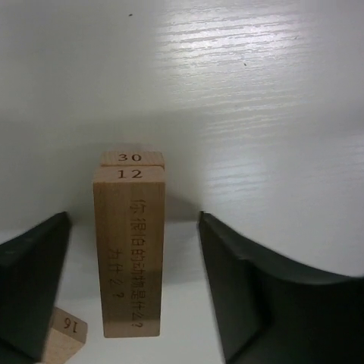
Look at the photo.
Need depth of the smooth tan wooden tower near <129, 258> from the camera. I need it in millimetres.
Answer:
It's 115 mm away.
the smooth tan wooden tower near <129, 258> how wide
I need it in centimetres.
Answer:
About 2.5 cm.
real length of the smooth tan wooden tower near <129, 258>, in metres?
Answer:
It's 0.081 m long.
